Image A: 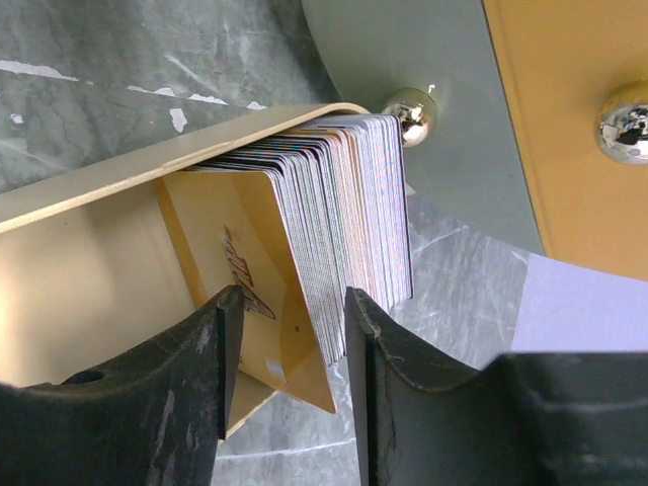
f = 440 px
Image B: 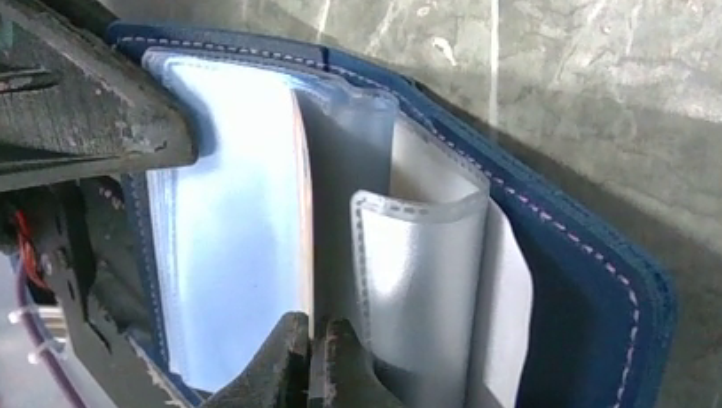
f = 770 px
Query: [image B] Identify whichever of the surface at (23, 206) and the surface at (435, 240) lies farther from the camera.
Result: the surface at (23, 206)
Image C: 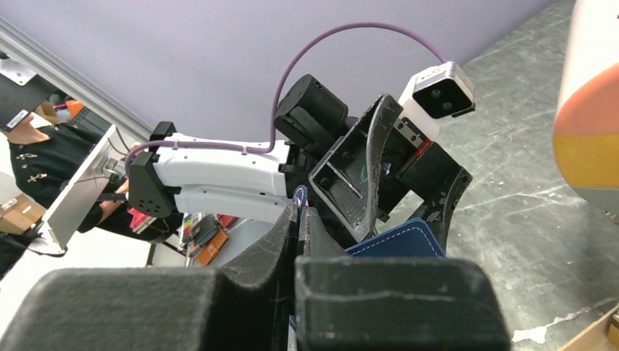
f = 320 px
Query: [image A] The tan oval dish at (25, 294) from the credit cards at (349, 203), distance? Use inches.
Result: 4.4 inches
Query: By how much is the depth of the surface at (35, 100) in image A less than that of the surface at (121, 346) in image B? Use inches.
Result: 7.8 inches
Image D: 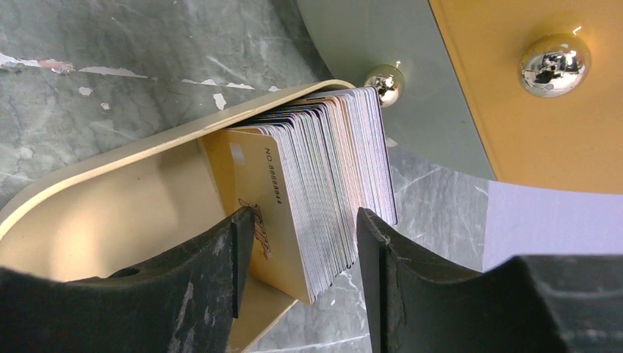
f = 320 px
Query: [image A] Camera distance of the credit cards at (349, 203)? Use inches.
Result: 6.2 inches
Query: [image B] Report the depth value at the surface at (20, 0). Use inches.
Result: 6.8 inches
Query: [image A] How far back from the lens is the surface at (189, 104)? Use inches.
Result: 6.7 inches
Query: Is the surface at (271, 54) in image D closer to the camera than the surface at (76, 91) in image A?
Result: no
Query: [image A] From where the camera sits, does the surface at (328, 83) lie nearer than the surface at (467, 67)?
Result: no
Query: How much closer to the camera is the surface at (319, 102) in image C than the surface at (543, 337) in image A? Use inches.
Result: 7.3 inches
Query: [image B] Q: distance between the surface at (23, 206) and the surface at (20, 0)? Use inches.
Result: 8.6 inches
